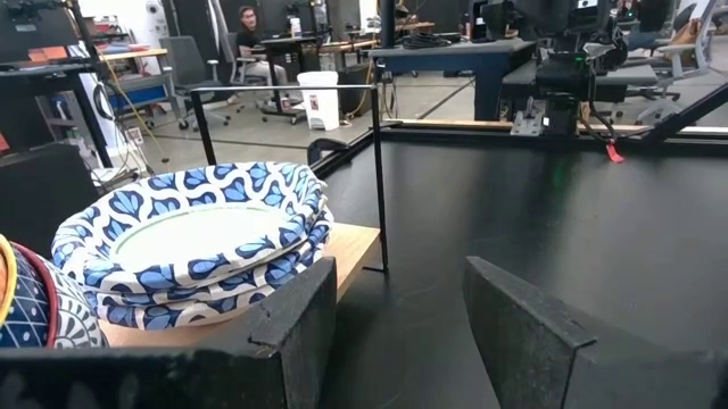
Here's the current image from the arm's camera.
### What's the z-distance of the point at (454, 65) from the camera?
That's 108.3 centimeters.

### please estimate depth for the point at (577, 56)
I'd say 59.1 centimeters.

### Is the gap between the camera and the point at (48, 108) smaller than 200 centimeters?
No

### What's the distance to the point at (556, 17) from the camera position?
The camera is 45.5 centimeters from the point at (556, 17).

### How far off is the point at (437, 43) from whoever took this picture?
Roughly 113.3 centimeters.

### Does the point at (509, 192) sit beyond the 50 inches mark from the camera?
No

